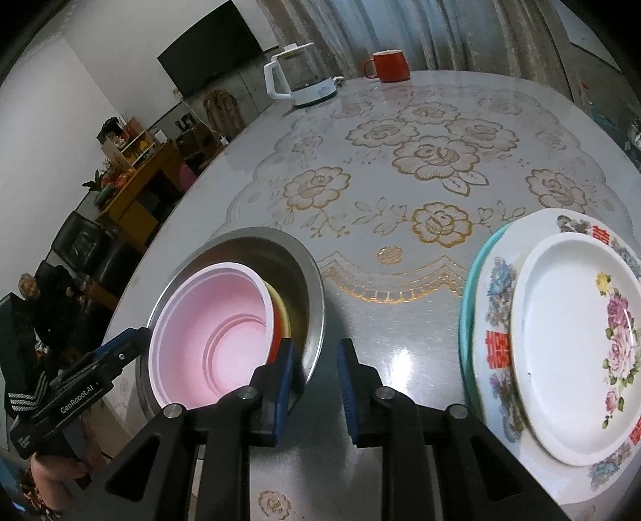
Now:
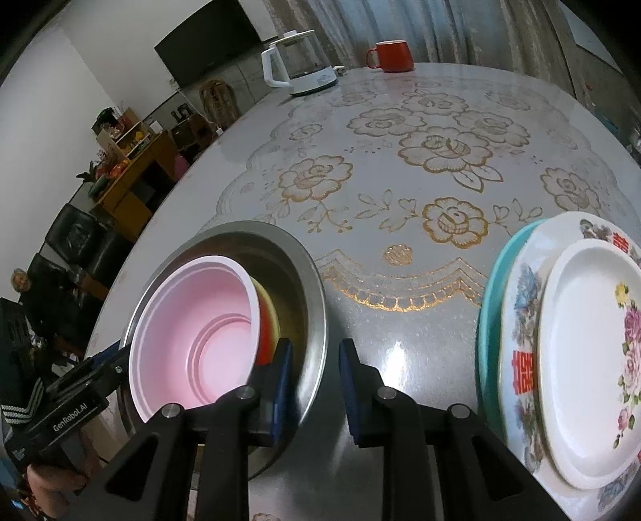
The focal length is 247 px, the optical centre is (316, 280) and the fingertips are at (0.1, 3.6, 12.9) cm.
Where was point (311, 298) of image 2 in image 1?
[312, 295]
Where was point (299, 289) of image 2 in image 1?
[303, 288]
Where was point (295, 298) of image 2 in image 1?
[299, 296]
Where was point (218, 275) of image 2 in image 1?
[232, 280]
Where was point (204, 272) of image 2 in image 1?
[218, 277]
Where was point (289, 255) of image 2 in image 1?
[295, 258]
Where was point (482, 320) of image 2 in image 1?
[463, 309]
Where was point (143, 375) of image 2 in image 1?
[162, 370]
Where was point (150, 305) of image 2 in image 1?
[168, 308]
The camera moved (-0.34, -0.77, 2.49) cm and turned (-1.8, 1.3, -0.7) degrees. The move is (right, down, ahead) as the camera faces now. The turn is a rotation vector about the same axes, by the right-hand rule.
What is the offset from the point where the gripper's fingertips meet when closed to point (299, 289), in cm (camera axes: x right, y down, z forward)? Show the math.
Same point in image 1: (303, 288)
Lens distortion: small
Corrected for the turn = (303, 288) rotated by (1.8, -1.3, 0.7) degrees = (297, 280)
Disparity in y = 280 - 289 = -9 px, too small to triangulate
Depth ≈ 12.1 cm
Right of the camera = (x - centre x) × depth / focal length = (299 - 316) × 12.1 / 247 = -0.8 cm
Down from the camera = (y - centre y) × depth / focal length = (289 - 280) × 12.1 / 247 = 0.4 cm
Offset = (right, down, depth) - fingertips = (-0.8, 0.4, 12.1) - (0.1, 3.6, 12.9) = (-0.9, -3.2, -0.8) cm
Between the fingers? no
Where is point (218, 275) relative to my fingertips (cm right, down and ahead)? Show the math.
Same point in image 1: (232, 280)
Lens distortion: small
Corrected for the turn = (232, 280) rotated by (1.8, -1.3, 0.7) degrees = (226, 271)
Disparity in x = 226 - 218 = 8 px, too small to triangulate
Depth ≈ 15.1 cm
Right of the camera ≈ -6.3 cm
Down from the camera ≈ -0.3 cm
Offset = (right, down, depth) - fingertips = (-6.3, -0.3, 15.1) - (0.1, 3.6, 12.9) = (-6.4, -3.9, 2.2) cm
Between the fingers? no
